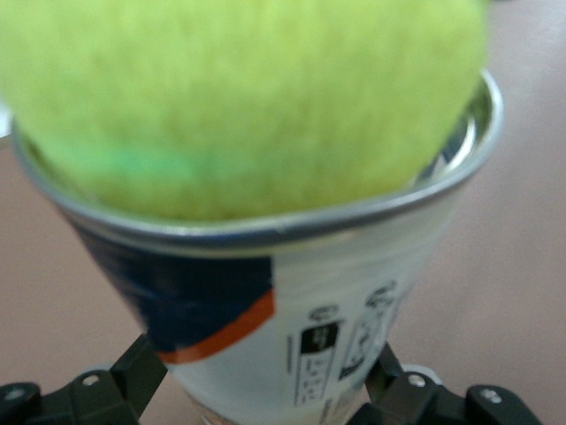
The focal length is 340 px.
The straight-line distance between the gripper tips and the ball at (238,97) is 11.3 centimeters.
